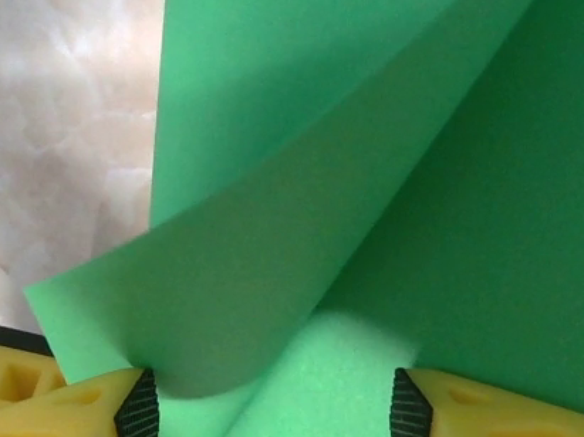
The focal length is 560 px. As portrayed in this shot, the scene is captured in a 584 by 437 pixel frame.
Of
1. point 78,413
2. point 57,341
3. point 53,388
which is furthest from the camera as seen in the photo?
point 53,388

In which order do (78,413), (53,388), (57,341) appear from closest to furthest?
(78,413), (57,341), (53,388)

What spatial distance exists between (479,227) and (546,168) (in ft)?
0.042

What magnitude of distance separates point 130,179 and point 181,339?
0.053 meters

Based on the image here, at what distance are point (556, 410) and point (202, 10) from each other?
0.088 meters

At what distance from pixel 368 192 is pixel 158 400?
0.052 metres

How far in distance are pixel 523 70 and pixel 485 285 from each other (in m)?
0.031

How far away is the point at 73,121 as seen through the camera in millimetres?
141

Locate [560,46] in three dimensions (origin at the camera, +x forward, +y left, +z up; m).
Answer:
(0.069, -0.034, 0.022)

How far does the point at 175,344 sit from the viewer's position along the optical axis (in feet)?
0.302

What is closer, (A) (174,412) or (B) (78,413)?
(B) (78,413)

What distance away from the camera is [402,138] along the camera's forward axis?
76 millimetres

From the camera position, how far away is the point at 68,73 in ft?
0.450

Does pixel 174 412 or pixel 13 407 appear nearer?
pixel 13 407

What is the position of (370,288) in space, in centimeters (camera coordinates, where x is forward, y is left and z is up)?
(9.6, -1.3, -1.2)

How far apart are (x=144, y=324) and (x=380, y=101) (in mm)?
50

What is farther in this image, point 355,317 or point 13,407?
point 355,317

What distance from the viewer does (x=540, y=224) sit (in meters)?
0.076

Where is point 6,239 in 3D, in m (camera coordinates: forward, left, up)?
(0.181, 0.094, -0.007)

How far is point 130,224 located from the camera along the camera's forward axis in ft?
0.445

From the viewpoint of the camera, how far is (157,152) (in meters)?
0.123

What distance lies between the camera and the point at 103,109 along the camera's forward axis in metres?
0.132

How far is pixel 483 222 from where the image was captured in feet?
0.266
